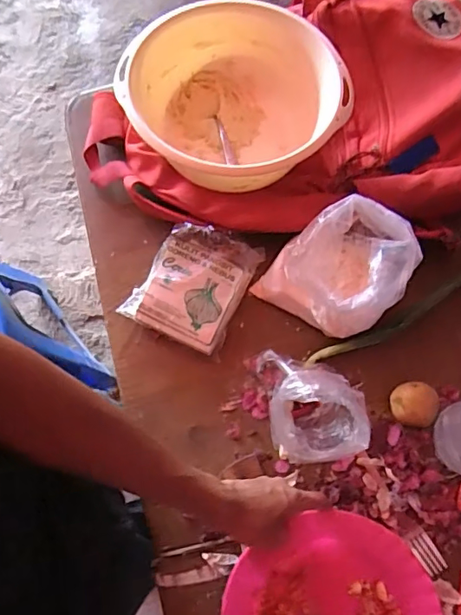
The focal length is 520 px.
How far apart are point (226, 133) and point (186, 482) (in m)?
0.441

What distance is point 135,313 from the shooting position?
63.2 centimetres

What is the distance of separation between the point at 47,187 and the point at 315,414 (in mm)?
1233

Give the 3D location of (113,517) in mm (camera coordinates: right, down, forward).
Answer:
(-111, 199, 492)

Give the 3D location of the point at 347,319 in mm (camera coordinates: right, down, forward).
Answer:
(128, 13, 574)

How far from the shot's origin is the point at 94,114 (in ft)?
2.251

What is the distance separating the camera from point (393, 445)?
609 mm

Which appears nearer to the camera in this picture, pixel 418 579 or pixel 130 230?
pixel 418 579

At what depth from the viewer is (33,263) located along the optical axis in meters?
1.488

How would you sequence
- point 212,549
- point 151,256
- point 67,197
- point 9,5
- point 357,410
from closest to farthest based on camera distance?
point 357,410
point 212,549
point 151,256
point 67,197
point 9,5

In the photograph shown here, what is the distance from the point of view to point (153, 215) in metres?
0.655

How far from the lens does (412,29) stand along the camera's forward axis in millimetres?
660

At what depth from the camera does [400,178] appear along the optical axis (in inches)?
24.44

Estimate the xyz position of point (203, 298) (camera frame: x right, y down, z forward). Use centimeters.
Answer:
(-3.2, -1.0, 61.5)

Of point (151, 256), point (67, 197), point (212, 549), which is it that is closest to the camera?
point (212, 549)

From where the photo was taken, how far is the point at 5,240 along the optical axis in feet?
4.976

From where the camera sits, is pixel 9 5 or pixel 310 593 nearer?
pixel 310 593

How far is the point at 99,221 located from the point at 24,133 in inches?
40.84

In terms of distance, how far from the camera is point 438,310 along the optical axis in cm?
62.8

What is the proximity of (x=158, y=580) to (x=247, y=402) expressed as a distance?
22.6 centimetres

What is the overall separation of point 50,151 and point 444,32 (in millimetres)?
1207

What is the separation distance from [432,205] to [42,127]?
4.278ft
